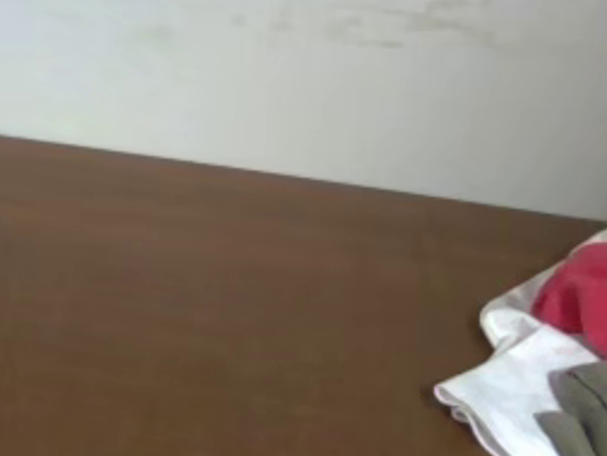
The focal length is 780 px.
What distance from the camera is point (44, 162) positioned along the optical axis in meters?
0.584

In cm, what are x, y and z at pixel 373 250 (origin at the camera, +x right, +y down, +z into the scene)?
(4.5, 1.6, 55.1)

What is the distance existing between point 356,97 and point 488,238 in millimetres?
143

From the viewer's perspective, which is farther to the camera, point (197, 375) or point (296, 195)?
point (296, 195)

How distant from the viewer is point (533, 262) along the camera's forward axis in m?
0.579

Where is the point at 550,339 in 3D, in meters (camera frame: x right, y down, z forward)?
(0.137, 0.064, 0.464)

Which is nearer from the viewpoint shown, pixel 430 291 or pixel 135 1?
pixel 430 291

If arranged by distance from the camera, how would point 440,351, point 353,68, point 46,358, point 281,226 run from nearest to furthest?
point 46,358
point 440,351
point 281,226
point 353,68

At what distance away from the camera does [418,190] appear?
640mm

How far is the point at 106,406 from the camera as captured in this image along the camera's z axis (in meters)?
0.360

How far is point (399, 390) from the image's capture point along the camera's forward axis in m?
0.417

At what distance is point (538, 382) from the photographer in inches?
16.87

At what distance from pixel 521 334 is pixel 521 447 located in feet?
0.303

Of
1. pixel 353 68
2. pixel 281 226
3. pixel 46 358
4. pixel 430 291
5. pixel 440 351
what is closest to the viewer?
pixel 46 358

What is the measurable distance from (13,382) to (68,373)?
0.028 meters

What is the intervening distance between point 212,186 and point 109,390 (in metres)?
0.253

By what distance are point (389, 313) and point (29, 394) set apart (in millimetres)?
223

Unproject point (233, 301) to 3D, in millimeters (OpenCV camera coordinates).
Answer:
(-43, 44, 462)

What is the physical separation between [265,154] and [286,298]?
0.182 metres

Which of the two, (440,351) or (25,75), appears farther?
(25,75)

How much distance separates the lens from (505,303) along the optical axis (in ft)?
1.606

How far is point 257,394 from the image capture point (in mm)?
390

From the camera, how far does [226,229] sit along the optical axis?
0.541 meters
